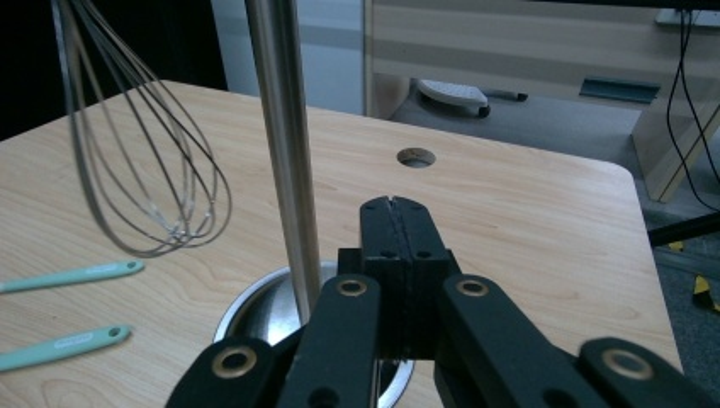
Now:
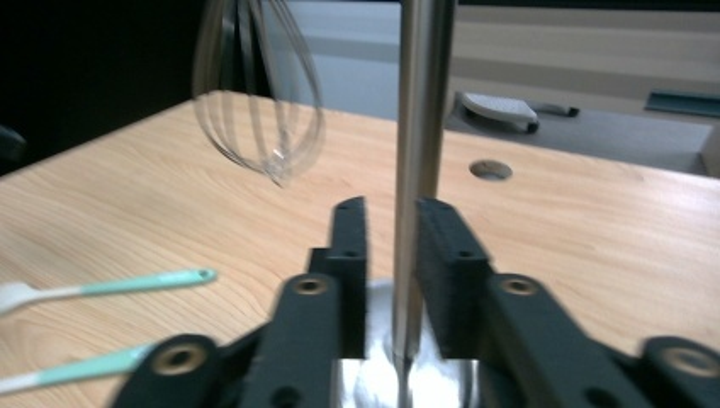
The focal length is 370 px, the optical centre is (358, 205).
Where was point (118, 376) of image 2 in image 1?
[39, 367]
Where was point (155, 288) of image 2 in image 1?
[81, 281]
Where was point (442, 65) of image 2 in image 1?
[293, 78]
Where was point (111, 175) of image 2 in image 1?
[38, 170]
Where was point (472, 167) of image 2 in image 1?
[400, 155]
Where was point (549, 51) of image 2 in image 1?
[494, 38]
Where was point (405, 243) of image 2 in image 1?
[291, 231]
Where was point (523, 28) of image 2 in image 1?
[470, 15]
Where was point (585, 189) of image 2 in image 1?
[498, 174]
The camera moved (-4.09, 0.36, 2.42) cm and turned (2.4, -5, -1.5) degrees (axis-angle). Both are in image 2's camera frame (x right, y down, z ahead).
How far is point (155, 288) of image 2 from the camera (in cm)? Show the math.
In image 1: (81, 281)
Lens distortion: small
Corrected for the turn = (81, 281) rotated by (-2.4, 5, 1.5) degrees = (124, 286)
Shift in x = 124 - 155 = -31 px
Pixels from centre = 124 - 358 = -234 px
Depth = (focal length × move right - pixels from centre × move ahead) / shift = (370 × (-4.09) - (-234) × 2.42) / (-31) = (-1513.3 - (-566.28)) / (-31) = -947.02 / (-31) = 30.5 cm
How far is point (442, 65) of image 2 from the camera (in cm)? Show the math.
In image 1: (293, 78)
Lens distortion: small
Corrected for the turn = (293, 78) rotated by (-2.4, 5, 1.5) degrees = (330, 95)
Shift in x = 330 - 442 = -112 px
Pixels from centre = 330 - 358 = -28 px
Depth = (focal length × move right - pixels from centre × move ahead) / shift = (370 × (-4.09) - (-28) × 2.42) / (-112) = (-1513.3 - (-67.76)) / (-112) = -1445.54 / (-112) = 12.9 cm
